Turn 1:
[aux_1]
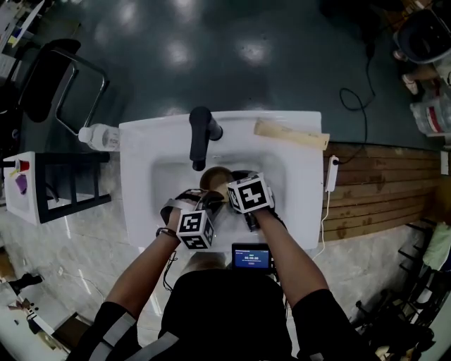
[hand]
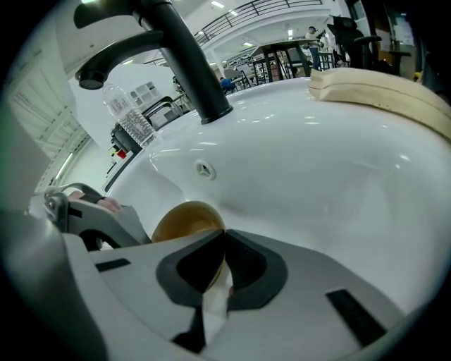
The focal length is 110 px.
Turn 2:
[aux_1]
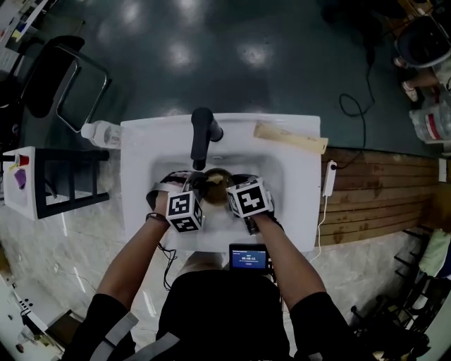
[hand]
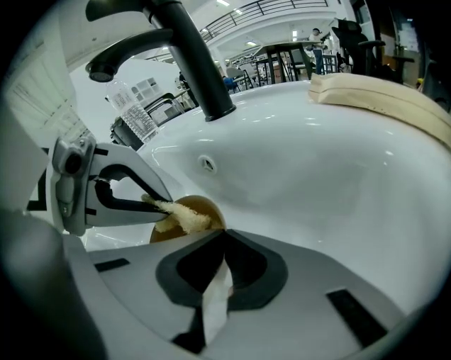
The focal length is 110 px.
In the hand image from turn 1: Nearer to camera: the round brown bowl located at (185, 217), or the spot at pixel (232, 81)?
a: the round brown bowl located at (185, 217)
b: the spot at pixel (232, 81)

a: the round brown bowl located at (185, 217)

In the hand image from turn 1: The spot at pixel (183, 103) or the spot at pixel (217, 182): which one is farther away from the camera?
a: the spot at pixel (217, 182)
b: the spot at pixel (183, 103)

b: the spot at pixel (183, 103)

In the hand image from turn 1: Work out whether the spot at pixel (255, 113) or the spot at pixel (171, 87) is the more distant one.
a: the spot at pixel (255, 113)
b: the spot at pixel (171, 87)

b: the spot at pixel (171, 87)

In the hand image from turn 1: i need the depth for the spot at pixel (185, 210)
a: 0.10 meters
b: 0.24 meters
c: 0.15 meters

c: 0.15 meters

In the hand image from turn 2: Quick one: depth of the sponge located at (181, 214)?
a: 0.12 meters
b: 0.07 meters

a: 0.12 meters

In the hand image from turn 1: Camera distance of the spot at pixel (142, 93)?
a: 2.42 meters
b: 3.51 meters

a: 2.42 meters

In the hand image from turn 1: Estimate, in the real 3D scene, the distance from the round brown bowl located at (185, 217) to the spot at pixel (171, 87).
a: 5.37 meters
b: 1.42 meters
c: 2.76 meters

a: 5.37 meters

